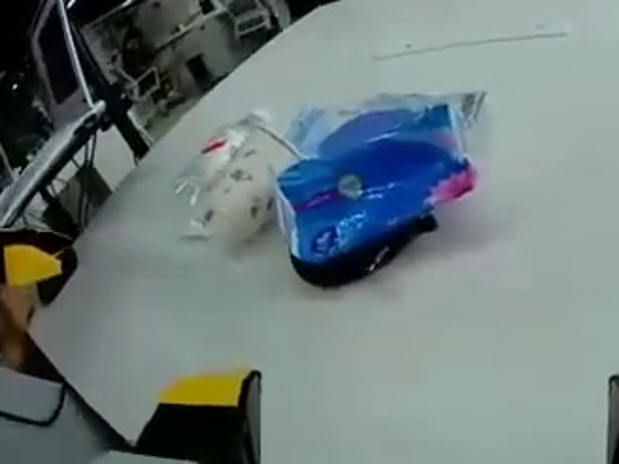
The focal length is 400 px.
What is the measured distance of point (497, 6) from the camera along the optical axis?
1.798ft

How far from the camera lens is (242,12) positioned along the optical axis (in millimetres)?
3626

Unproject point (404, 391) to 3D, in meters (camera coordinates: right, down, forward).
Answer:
(0.046, 0.086, 0.197)

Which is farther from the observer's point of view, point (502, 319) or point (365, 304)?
point (365, 304)

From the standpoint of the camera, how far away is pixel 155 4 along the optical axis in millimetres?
4712

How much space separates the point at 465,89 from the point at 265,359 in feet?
1.09

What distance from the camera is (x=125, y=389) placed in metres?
0.31

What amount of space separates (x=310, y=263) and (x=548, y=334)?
0.15m

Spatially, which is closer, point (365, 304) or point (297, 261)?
point (365, 304)

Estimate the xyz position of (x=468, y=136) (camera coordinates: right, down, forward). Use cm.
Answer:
(13.8, -8.5, 32.2)

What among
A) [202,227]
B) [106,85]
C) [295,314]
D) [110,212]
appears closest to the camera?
[295,314]

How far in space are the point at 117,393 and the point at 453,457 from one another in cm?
28.6

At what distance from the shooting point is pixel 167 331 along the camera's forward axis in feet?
1.09

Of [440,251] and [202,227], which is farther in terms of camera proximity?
[202,227]

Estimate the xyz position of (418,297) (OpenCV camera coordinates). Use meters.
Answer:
(0.065, 0.040, 0.234)

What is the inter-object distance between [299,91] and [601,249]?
1.657ft

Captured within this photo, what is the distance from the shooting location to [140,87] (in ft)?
14.43

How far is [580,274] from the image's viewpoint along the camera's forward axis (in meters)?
0.18

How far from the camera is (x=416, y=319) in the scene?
0.735 ft

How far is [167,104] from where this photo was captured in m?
4.50

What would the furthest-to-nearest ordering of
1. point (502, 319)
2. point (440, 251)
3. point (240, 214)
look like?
point (240, 214) > point (440, 251) > point (502, 319)

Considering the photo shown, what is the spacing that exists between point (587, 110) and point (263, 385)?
34.1 cm

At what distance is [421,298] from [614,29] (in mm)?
449
